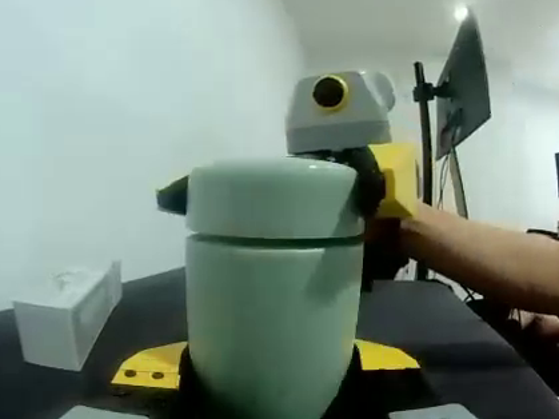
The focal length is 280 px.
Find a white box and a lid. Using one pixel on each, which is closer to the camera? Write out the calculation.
White box: pixel (62, 316), depth: about 19.0 cm
Lid: pixel (278, 199), depth: about 6.8 cm
Depths: 6.8 < 19.0
Closer to the camera: lid
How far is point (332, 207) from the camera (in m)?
0.071
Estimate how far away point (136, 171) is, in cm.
58.2
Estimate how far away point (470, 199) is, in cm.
194.5
